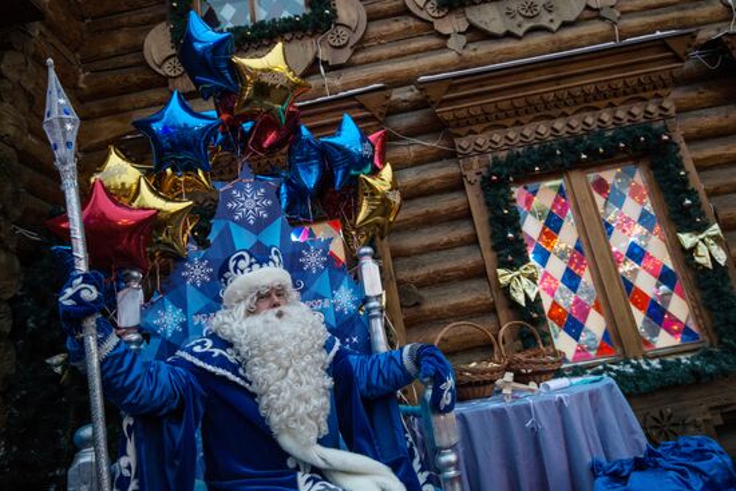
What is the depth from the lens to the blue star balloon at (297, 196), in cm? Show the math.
Opposite edges: (289, 177), (289, 218)
Physical span parallel to the image plane ≈ 28.5 cm
Span in the image = 218 - 177 = 41 px
Focal length ≈ 480 px
Depth = focal length × physical span / span in the image = 480 × 28.5 / 41 = 333.7 cm
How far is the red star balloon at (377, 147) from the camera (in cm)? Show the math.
Opposite edges: (375, 131), (382, 168)
Physical span parallel to the image plane ≈ 27.1 cm
Span in the image = √((382 - 375)² + (168 - 131)²) = 38 px
Depth = focal length × physical span / span in the image = 480 × 27.1 / 38 = 342.3 cm
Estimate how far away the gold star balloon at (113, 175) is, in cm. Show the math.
Opposite edges: (94, 173), (133, 201)
Physical span parallel to the image plane ≈ 26.4 cm
Span in the image = √((133 - 94)² + (201 - 173)²) = 48 px
Depth = focal length × physical span / span in the image = 480 × 26.4 / 48 = 264.0 cm
